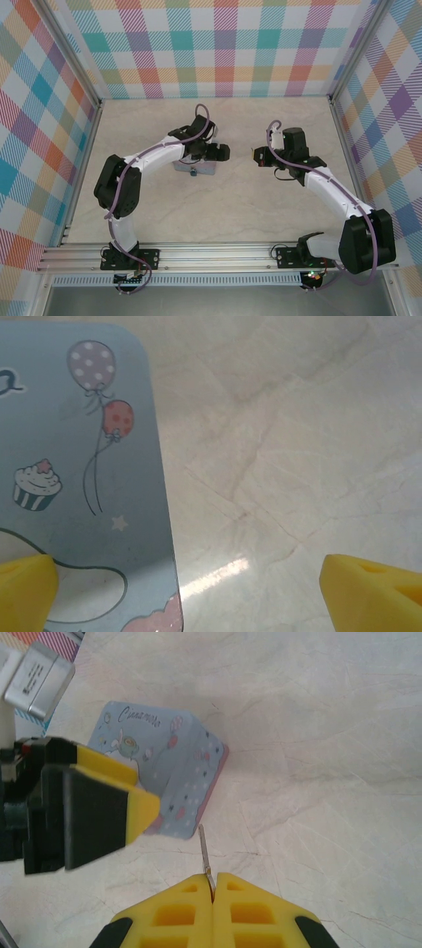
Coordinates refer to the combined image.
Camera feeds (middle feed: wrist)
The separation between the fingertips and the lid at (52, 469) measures 2.2 in.
